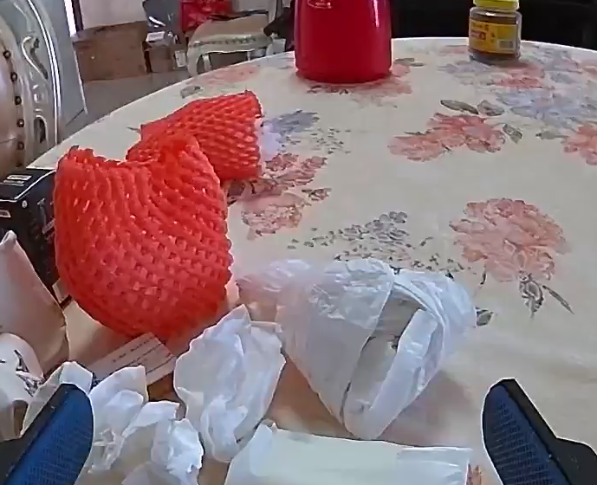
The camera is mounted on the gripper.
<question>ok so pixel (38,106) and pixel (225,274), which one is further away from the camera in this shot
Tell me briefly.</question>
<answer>It's pixel (38,106).</answer>
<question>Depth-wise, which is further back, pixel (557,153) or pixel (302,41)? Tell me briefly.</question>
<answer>Pixel (302,41), by depth.</answer>
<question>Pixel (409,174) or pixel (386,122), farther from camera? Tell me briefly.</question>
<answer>I think pixel (386,122).</answer>
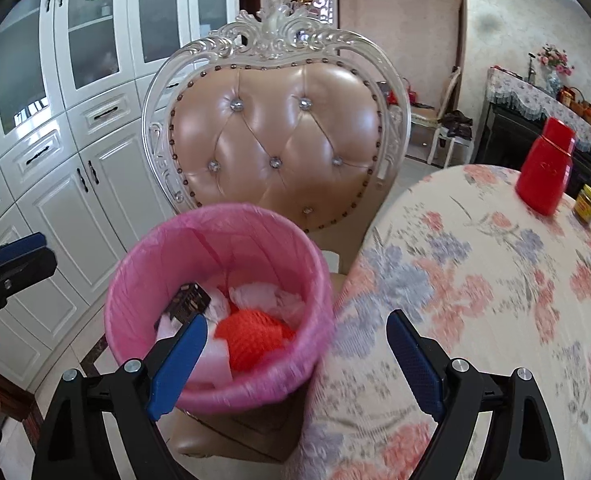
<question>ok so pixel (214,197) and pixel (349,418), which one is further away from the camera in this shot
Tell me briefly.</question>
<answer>It's pixel (214,197).</answer>
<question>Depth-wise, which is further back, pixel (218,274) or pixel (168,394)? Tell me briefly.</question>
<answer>Pixel (218,274), by depth.</answer>
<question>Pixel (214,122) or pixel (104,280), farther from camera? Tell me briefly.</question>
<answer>I think pixel (104,280).</answer>
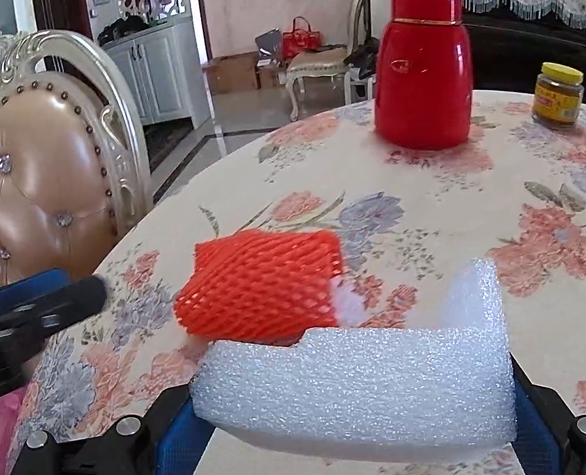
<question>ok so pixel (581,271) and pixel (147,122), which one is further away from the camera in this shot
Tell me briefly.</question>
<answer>It's pixel (147,122).</answer>
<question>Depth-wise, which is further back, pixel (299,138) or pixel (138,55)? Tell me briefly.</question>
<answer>Pixel (138,55), by depth.</answer>
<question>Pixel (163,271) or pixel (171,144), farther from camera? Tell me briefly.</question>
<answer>I think pixel (171,144).</answer>
